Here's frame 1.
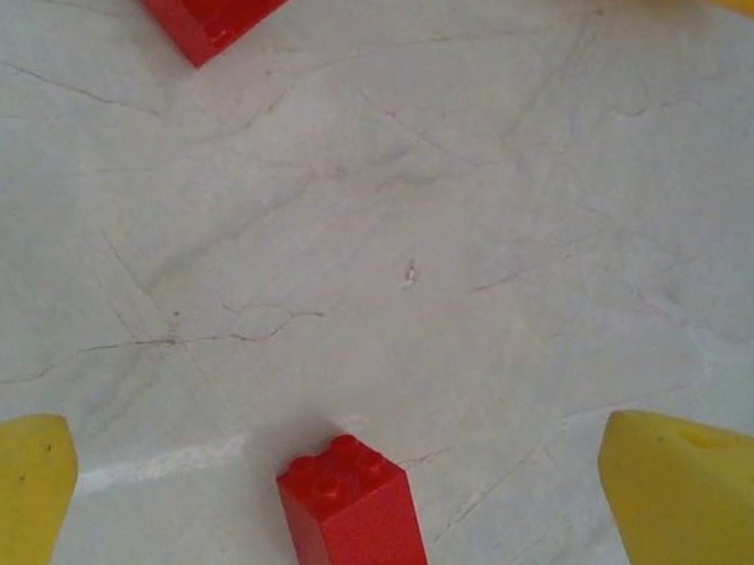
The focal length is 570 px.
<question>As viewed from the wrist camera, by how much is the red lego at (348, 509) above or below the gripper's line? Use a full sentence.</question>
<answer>The gripper's vertical error to the red lego at (348, 509), expressed in its own frame, is 2.9 in down.</answer>
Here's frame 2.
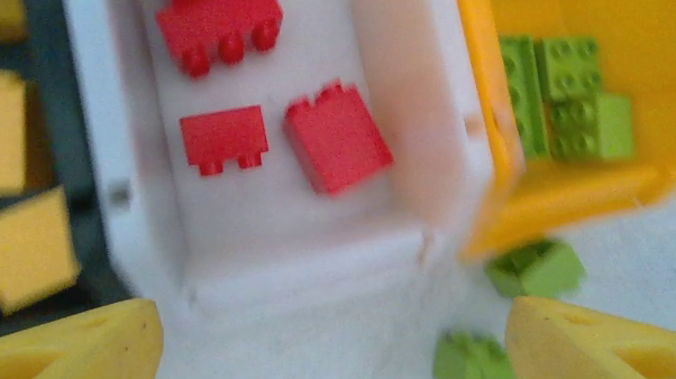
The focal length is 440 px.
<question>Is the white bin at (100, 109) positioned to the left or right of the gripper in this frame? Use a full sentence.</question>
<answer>Relative to the gripper, the white bin at (100, 109) is on the left.</answer>
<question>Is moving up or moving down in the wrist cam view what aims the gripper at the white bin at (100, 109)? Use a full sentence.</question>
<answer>To point straight at the white bin at (100, 109), the robot's hand shifts in its camera picture up.</answer>
